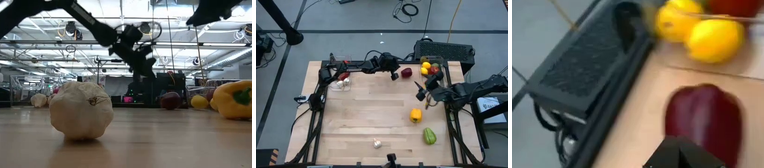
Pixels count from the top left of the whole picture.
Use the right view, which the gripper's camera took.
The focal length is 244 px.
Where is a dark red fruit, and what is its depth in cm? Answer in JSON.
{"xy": [704, 122], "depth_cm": 18.5}
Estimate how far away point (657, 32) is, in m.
0.301
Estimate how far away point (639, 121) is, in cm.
26.7
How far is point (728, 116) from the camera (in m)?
0.193
